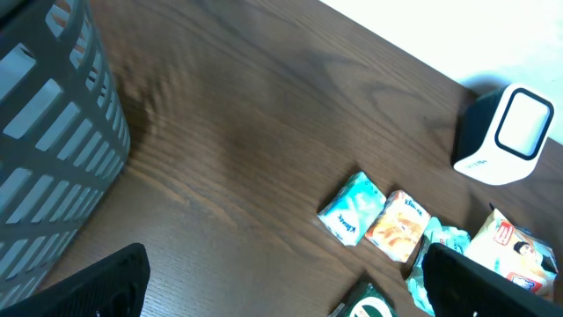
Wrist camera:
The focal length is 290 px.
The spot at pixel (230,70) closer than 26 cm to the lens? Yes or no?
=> No
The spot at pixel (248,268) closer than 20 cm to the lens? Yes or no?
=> No
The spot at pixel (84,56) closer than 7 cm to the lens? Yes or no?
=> No
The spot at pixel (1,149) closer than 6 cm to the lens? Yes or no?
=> No
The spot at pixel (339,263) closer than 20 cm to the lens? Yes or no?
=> No
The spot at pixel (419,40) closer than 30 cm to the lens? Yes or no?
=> No
